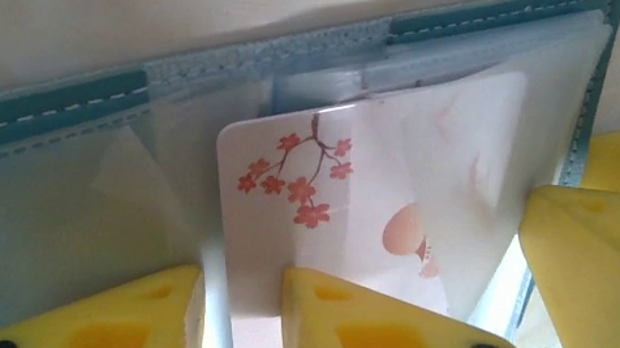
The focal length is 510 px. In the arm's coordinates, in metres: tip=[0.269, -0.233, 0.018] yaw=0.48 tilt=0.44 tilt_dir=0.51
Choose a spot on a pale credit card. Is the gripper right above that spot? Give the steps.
Pale credit card: at (390, 164)
Where the gripper would land: (241, 290)
Offset right in the picture ≈ 0.027 m
Offset up in the picture ≈ 0.022 m
Picture right, in the arm's axes = (cos(yaw), sin(yaw)) = (cos(0.48), sin(0.48)) = (0.887, 0.462)
Picture up, in the arm's axes = (-sin(yaw), cos(yaw)) = (-0.462, 0.887)
Move = offset right · picture right + offset up · picture up = 0.027 · (0.887, 0.462) + 0.022 · (-0.462, 0.887) = (0.014, 0.032) m
Target = tip + move = (0.269, -0.233) + (0.014, 0.032) = (0.283, -0.201) m
Length of the move = √(0.014² + 0.032²) = 0.035 m
Lined up (within 0.02 m)? 0.035 ≥ 0.02, so no
